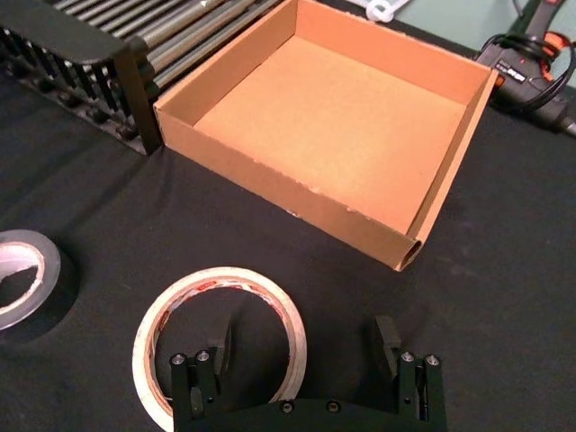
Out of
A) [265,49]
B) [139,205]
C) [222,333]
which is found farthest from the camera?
[265,49]

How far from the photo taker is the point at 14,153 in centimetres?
26.4

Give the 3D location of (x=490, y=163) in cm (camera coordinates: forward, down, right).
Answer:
(28.9, -4.8, 16.4)

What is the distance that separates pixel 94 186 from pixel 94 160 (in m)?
0.026

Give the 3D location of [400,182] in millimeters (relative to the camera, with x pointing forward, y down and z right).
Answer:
(271, -30, 84)

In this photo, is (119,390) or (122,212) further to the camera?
(122,212)

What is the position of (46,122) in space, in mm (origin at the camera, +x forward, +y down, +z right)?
(282, -79, -196)

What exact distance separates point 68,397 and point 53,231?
4.18 inches

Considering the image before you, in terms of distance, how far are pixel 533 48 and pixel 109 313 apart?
14.90 inches

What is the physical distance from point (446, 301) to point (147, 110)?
0.768ft

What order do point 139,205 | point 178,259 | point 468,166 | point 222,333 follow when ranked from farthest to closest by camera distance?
point 468,166, point 139,205, point 178,259, point 222,333

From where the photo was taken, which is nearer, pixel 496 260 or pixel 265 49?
pixel 496 260

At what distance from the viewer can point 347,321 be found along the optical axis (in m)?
0.211

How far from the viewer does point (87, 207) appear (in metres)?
0.242

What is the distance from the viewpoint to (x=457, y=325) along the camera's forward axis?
21.4 cm

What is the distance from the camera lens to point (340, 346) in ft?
0.665

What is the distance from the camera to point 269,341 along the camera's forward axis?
202 mm

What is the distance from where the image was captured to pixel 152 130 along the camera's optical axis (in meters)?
0.256

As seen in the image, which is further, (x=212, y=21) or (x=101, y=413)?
(x=212, y=21)

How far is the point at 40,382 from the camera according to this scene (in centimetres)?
18.2

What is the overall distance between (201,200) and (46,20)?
140 millimetres

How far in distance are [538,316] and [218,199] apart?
22.3cm

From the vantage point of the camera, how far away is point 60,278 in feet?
0.626
